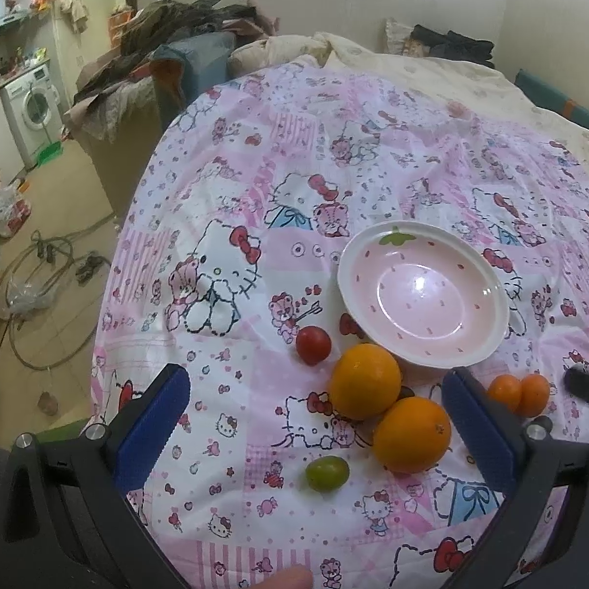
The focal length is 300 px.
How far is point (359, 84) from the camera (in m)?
0.643
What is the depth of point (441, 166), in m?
0.478
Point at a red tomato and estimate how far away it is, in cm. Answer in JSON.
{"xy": [313, 345], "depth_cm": 25.3}
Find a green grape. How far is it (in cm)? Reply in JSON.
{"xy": [326, 474], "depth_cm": 17.9}
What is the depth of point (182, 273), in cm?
28.3
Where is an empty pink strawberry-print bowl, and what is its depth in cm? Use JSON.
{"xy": [423, 294], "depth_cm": 32.6}
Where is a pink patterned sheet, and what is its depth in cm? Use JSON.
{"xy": [410, 165], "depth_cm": 48.1}
